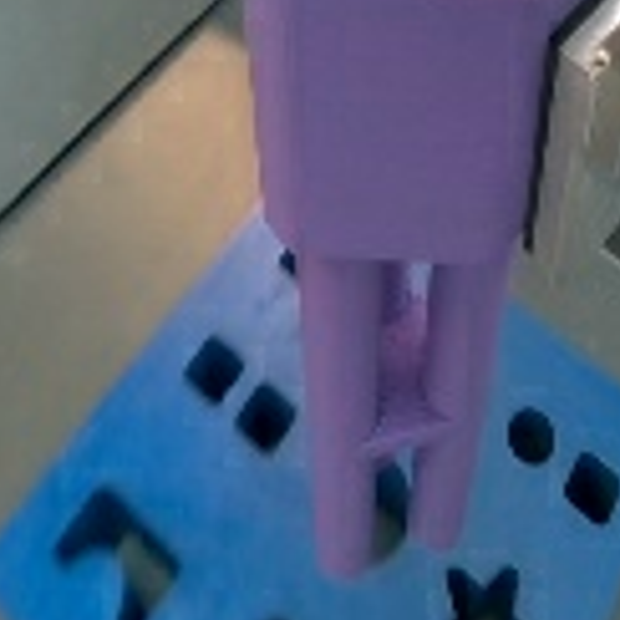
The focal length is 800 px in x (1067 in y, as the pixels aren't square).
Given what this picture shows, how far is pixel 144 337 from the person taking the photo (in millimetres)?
457

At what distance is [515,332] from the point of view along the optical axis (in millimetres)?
387

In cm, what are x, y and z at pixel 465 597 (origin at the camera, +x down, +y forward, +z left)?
(9.6, 35.1, -7.0)

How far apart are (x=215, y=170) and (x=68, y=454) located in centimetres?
17.9

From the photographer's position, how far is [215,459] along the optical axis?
1.216 feet

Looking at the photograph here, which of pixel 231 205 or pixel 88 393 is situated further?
pixel 231 205

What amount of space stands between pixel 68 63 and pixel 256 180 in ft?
0.419

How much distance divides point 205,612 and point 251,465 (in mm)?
52

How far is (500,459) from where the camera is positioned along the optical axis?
36.1 cm

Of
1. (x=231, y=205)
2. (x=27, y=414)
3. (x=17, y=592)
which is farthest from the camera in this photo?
(x=231, y=205)

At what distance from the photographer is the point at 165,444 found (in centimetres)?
37.6

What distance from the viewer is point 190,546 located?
13.99 inches

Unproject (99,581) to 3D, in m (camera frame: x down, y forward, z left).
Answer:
(0.086, 0.351, 0.087)

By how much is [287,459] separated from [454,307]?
22.3cm

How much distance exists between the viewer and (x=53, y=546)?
0.359 meters

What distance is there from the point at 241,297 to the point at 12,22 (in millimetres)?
211

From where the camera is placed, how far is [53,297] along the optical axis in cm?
47.2

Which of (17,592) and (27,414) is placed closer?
(17,592)

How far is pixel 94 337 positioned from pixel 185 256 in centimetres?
6.1

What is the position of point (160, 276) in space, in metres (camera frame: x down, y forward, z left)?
(-0.015, 0.474, 0.085)

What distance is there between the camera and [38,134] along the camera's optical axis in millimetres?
503

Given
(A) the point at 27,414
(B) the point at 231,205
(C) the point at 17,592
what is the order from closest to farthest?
(C) the point at 17,592
(A) the point at 27,414
(B) the point at 231,205
